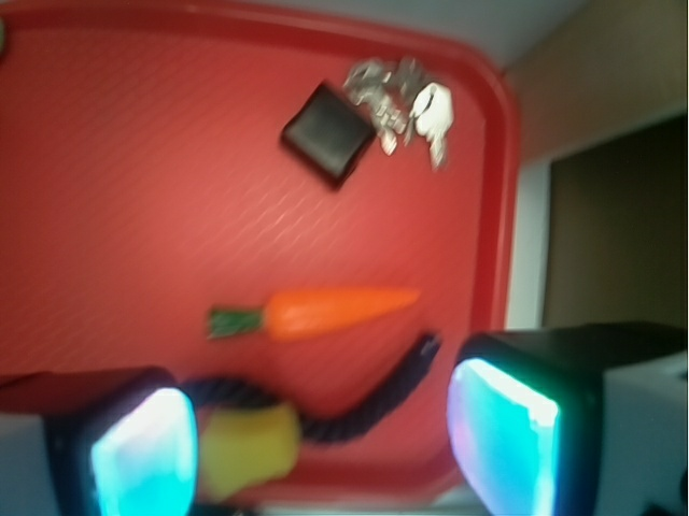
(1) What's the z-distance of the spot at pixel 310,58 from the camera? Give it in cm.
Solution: 23.2 centimeters.
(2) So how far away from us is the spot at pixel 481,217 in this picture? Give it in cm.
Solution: 24.2 centimeters.
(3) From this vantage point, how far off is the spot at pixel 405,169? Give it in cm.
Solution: 23.8 centimeters.
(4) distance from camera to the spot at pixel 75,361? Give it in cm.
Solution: 21.1 centimeters.
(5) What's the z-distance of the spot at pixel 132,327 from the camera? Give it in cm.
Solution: 21.6 centimeters.
